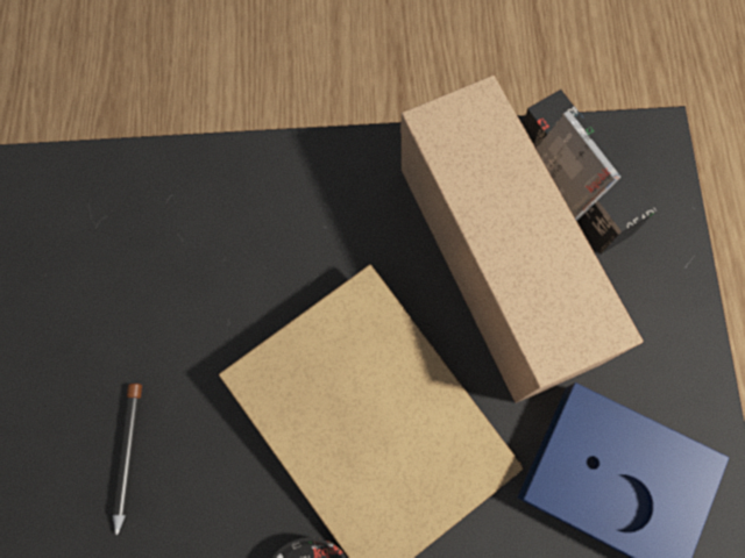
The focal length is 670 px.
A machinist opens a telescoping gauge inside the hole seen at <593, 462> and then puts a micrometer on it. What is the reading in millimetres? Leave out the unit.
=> 10
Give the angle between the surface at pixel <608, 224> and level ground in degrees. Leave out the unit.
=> 89
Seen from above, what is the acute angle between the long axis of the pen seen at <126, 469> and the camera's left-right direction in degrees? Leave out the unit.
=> 88
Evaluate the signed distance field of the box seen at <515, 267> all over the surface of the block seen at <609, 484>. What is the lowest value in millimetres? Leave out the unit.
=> 4
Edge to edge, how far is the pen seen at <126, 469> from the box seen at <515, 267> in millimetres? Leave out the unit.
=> 257
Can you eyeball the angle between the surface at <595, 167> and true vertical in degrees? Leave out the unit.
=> 22
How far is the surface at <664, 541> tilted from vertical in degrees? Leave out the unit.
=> 90
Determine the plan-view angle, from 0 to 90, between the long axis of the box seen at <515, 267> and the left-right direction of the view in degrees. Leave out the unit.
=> 67
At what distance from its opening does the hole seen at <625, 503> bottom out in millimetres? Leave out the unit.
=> 10
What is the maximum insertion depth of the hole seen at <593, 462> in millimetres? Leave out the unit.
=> 12
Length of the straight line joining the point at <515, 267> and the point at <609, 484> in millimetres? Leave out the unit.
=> 172
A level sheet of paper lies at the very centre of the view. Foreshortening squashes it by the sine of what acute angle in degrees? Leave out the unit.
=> 74
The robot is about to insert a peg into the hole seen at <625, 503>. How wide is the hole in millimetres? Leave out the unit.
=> 38
